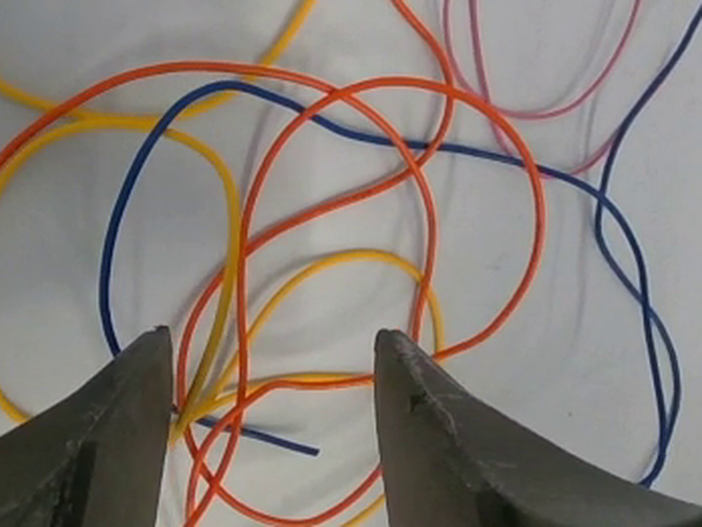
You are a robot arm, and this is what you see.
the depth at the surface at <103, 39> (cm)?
about 14.8 centimetres
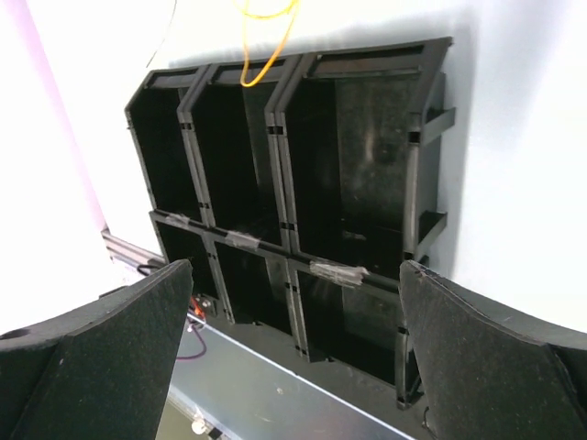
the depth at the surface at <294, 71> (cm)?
about 29.9 centimetres
